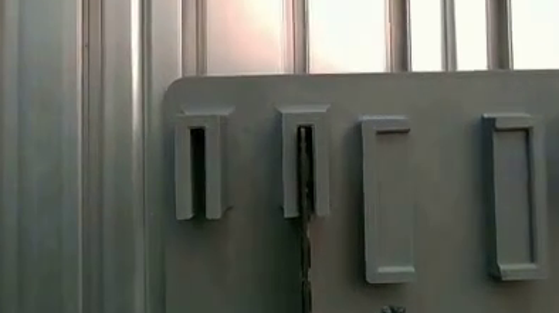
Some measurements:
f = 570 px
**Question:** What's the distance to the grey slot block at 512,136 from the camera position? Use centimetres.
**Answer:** 20.2

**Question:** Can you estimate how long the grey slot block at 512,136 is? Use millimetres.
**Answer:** 59

